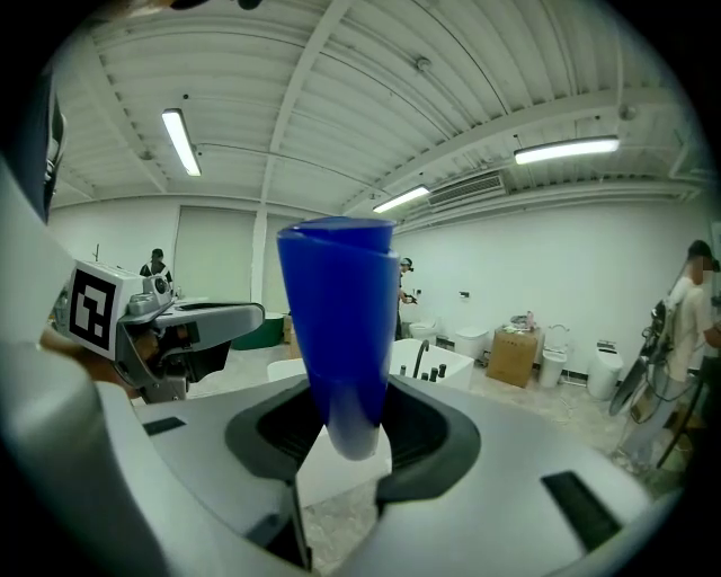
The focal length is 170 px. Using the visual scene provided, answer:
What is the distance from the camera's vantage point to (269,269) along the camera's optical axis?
3.29 m

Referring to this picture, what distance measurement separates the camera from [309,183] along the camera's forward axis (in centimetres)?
262.0

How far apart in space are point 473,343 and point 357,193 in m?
3.26

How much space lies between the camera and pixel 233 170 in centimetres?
200.3

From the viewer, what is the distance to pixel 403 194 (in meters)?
2.37

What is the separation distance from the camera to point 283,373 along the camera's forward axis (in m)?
1.02

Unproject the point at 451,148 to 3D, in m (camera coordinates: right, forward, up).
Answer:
(1.055, 1.418, 1.615)

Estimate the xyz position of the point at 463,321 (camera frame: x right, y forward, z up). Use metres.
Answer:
(2.018, 2.889, -0.546)

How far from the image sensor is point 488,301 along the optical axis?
2.52 m

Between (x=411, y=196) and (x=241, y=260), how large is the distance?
3282mm

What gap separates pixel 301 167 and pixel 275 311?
2751 mm

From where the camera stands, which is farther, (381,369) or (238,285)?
(238,285)

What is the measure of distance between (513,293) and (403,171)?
2516 millimetres

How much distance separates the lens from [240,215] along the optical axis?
2.85 m

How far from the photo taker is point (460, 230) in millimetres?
2935

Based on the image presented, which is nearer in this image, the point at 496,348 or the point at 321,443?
the point at 321,443

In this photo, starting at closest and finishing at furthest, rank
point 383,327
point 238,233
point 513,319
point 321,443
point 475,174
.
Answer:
1. point 383,327
2. point 321,443
3. point 475,174
4. point 513,319
5. point 238,233

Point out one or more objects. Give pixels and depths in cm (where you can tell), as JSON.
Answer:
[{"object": "bottle", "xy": [337, 328], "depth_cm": 5.6}, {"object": "bathtub", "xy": [448, 361]}]
